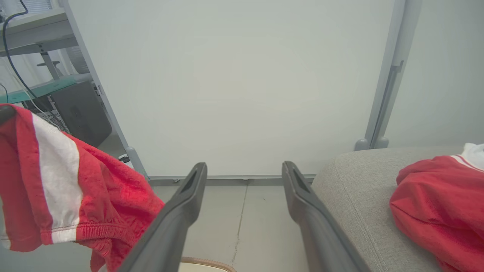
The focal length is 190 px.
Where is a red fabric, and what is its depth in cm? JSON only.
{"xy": [436, 200], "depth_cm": 19.6}
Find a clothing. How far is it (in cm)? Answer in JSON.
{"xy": [79, 199], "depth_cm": 18.6}
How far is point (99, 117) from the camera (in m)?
1.573
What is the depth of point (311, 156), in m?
0.745
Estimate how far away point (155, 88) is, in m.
0.657
